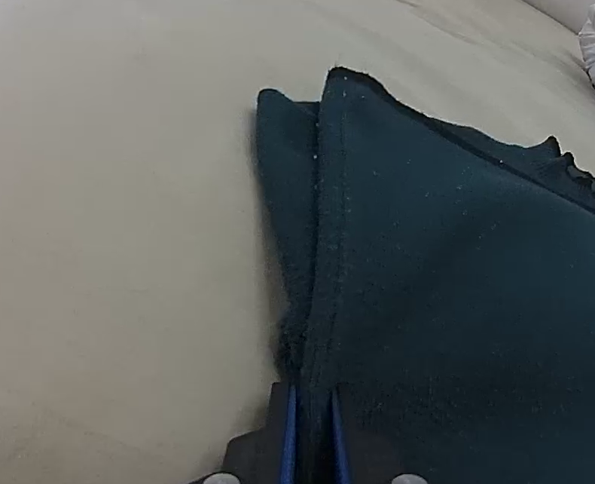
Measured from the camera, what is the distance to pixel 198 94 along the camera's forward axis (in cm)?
21.6

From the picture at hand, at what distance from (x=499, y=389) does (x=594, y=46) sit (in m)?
0.998

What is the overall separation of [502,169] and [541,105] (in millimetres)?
260

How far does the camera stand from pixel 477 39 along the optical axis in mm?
542

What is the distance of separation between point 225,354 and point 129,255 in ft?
0.145

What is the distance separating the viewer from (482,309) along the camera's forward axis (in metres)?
0.150

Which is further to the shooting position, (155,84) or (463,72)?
(463,72)

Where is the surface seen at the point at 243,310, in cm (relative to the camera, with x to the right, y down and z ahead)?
(-1.6, 2.0, 13.7)

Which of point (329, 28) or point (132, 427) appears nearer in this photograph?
point (132, 427)

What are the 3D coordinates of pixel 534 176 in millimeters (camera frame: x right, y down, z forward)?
(145, -43, 257)

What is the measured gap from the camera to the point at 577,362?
145mm

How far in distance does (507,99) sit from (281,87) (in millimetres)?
249

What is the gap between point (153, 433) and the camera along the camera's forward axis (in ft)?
0.338

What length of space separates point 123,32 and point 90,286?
193 mm

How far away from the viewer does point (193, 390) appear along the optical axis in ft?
0.376

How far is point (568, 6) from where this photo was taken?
1.277 meters

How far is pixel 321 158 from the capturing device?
7.07 inches

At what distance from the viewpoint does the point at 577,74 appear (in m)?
0.761

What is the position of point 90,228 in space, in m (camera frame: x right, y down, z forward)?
(-0.067, -0.005, 0.140)

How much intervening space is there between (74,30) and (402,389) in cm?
26.4

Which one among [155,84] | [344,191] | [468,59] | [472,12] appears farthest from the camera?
[472,12]

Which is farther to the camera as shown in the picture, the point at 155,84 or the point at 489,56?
the point at 489,56

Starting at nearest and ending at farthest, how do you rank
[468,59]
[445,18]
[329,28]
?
[329,28] < [468,59] < [445,18]
